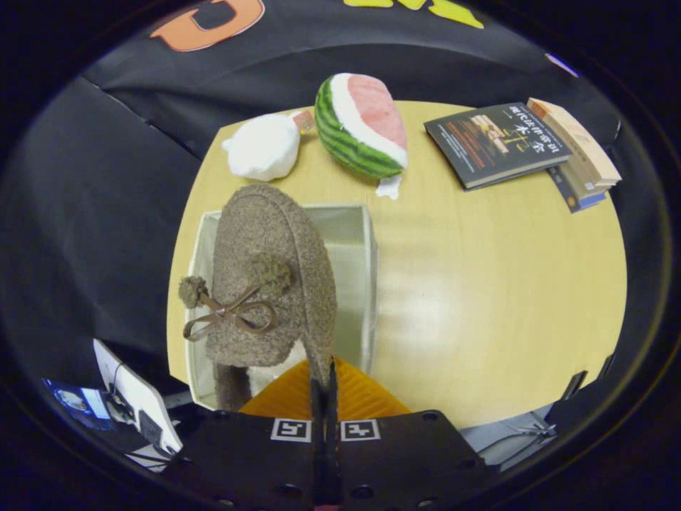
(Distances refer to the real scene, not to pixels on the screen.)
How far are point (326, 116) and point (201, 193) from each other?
38.3cm

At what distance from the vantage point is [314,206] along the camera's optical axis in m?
0.204

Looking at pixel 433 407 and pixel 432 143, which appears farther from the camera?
pixel 432 143

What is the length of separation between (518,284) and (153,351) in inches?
50.34

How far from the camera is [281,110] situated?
57.3 centimetres

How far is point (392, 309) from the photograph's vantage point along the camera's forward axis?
1.076 ft

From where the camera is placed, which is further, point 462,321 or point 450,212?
point 450,212

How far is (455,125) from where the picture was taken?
12.84 inches

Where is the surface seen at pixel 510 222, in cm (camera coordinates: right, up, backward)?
(30.5, 6.9, -32.0)

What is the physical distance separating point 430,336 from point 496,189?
0.327 m

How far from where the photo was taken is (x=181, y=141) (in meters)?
0.631

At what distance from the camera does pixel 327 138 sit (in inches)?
12.67

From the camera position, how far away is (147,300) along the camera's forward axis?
66.5 cm

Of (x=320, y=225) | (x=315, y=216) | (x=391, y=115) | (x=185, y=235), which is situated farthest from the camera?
(x=185, y=235)

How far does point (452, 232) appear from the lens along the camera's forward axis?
340 millimetres

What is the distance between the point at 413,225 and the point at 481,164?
181mm

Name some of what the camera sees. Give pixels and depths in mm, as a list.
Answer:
- white plush [262, 145]: 340 mm
- open off-white fabric storage box [367, 284]: 178 mm
- pale wooden tabletop [495, 298]: 296 mm
- watermelon-slice plush toy [362, 126]: 284 mm

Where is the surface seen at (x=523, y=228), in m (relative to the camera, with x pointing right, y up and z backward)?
(0.334, 0.057, -0.311)
